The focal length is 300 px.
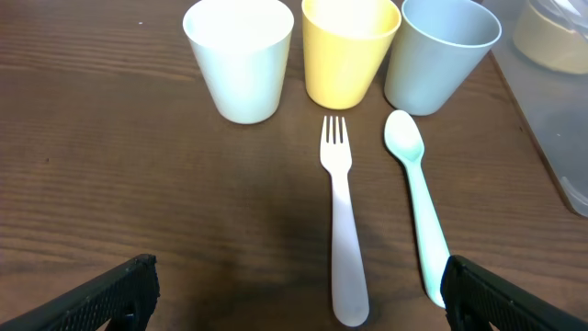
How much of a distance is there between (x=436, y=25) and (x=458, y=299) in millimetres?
259

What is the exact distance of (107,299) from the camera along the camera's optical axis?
0.245 ft

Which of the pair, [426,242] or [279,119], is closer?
[426,242]

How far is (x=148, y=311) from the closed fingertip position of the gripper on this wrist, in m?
0.047

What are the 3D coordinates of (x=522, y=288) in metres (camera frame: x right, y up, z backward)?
(0.152, -0.082, -0.199)

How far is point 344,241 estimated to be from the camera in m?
0.205

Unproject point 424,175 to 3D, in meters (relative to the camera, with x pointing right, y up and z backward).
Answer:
(0.106, -0.007, -0.247)

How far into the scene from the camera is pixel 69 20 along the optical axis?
1.110 feet

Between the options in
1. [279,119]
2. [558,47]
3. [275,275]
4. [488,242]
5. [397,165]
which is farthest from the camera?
[558,47]

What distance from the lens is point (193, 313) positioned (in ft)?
0.587

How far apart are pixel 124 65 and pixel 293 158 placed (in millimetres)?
204

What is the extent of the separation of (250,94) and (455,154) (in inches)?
7.22

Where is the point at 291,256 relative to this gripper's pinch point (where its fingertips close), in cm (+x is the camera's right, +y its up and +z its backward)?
(-0.2, -2.8, -10.6)

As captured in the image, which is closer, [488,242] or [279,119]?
[488,242]

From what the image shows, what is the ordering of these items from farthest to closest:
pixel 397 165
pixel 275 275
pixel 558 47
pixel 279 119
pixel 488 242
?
1. pixel 558 47
2. pixel 279 119
3. pixel 397 165
4. pixel 488 242
5. pixel 275 275

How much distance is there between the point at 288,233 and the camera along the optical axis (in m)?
0.211

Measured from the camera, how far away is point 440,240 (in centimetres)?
20.7

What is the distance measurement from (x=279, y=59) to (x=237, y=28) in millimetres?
63

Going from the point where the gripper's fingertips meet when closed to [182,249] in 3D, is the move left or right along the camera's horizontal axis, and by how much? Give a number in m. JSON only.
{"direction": "left", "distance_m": 0.075}

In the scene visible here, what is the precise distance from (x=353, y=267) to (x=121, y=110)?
0.237 metres

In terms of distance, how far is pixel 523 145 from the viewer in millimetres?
272

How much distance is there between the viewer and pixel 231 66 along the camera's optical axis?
203mm

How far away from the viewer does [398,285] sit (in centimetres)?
19.5

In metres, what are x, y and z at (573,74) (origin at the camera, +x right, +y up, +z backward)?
(0.315, 0.105, -0.335)

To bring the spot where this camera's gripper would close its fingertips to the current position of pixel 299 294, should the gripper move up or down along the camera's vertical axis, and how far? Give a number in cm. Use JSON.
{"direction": "down", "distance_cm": 4.8}

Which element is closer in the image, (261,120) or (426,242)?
(426,242)

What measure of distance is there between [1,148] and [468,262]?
324mm
